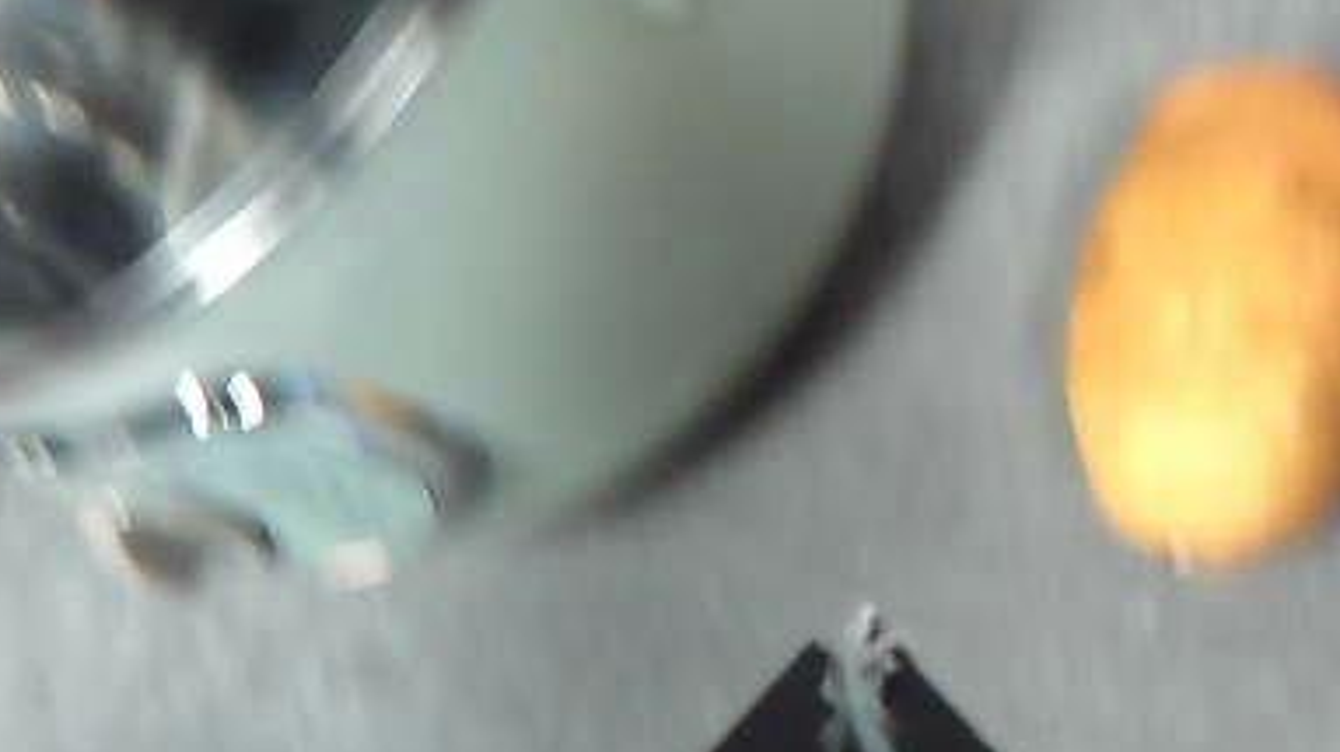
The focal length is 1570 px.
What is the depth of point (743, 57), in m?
0.305
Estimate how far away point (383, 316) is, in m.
0.284
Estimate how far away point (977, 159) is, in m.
0.366
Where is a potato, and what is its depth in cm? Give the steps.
Pixel: (1240, 309)
Edge pixels: (1190, 569), (1292, 58)
Apparent span = √((1292 − 1190)² + (569 − 58)²) = 521 px
Physical span ≈ 9.4 cm
Depth = focal length × physical span / apparent span = 1570 × 9.4 / 521 = 28.3 cm
